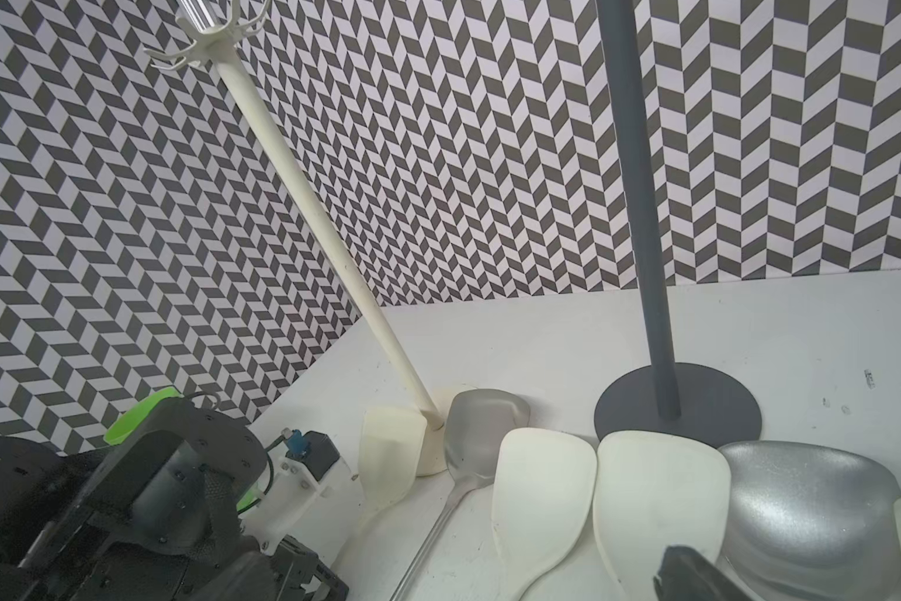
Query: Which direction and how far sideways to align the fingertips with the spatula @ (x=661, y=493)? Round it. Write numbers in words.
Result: Sixteen centimetres to the right
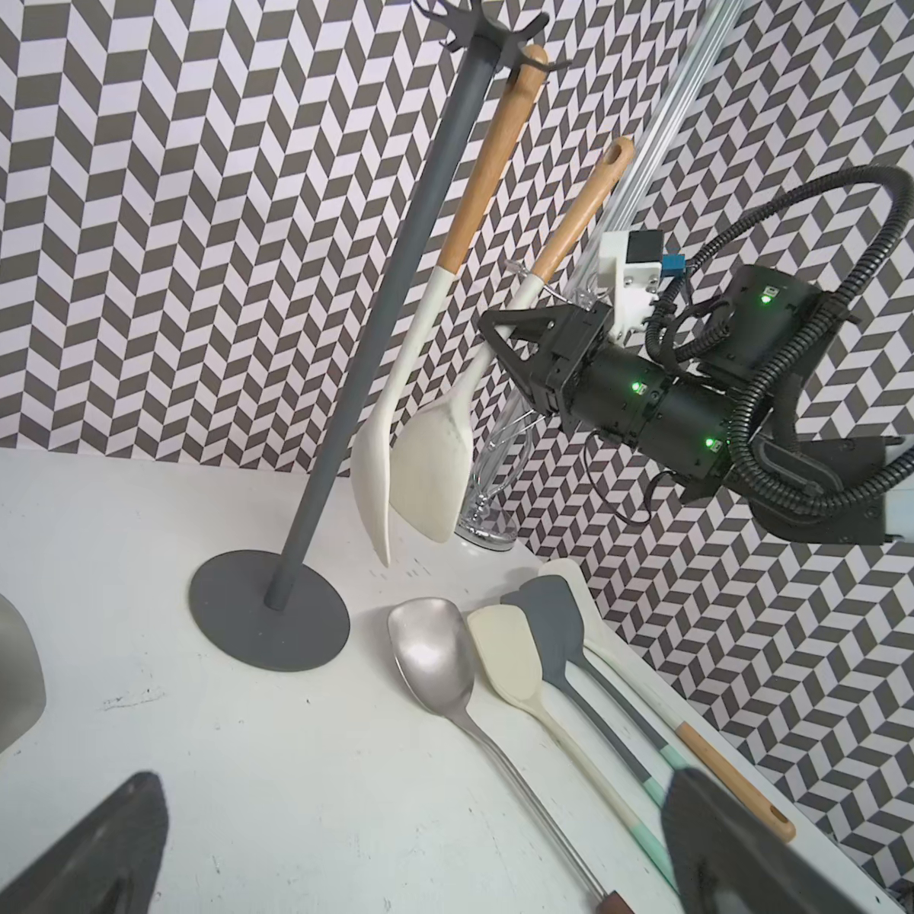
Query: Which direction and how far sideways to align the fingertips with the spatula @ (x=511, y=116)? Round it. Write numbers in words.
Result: Seven centimetres to the right
